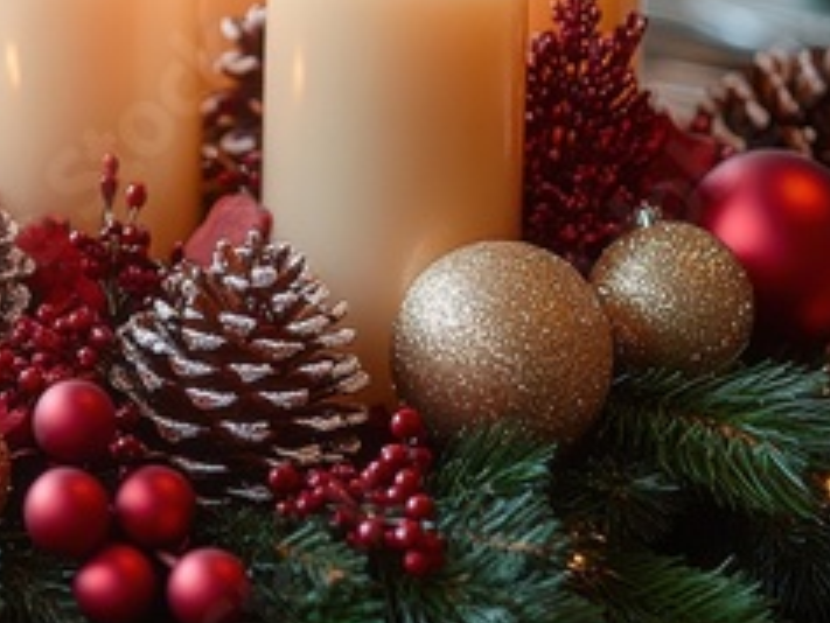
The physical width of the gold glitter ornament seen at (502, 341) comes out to 0.060 meters.
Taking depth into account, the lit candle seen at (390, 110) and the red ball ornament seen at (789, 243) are 0.127 meters apart.
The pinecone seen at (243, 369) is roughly 0.065 meters across.
